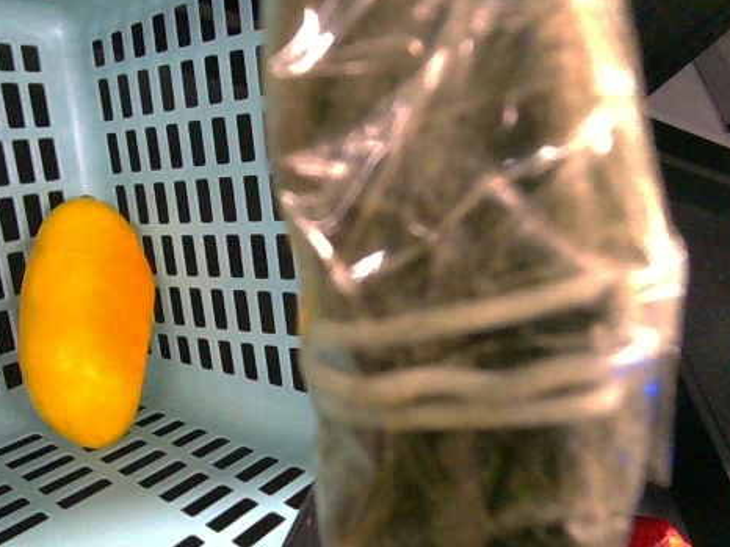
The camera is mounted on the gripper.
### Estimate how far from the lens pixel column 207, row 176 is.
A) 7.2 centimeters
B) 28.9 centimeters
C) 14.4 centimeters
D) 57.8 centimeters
B) 28.9 centimeters

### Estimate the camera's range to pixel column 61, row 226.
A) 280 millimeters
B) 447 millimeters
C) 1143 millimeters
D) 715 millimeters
A) 280 millimeters

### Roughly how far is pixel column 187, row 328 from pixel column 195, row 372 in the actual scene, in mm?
24 millimeters

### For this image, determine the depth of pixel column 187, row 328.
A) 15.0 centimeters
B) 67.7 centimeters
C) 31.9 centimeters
C) 31.9 centimeters

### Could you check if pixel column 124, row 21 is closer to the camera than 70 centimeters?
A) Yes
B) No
A) Yes

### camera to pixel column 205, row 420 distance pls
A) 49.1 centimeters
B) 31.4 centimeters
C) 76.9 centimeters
B) 31.4 centimeters

